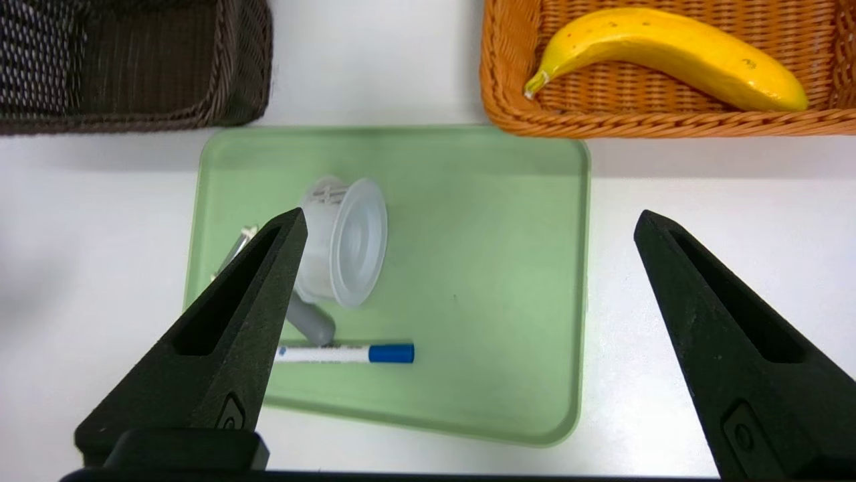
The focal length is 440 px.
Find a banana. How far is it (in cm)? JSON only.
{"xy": [649, 37], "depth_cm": 33.1}
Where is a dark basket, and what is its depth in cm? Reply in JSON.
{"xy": [117, 65], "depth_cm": 49.1}
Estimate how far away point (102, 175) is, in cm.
49.1
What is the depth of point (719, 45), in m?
0.321
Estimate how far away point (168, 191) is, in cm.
46.9
